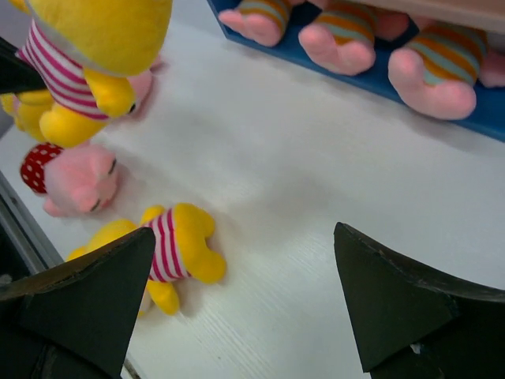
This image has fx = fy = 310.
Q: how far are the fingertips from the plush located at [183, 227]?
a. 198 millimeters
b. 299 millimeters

a.

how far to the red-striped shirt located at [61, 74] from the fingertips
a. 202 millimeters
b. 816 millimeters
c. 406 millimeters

a.

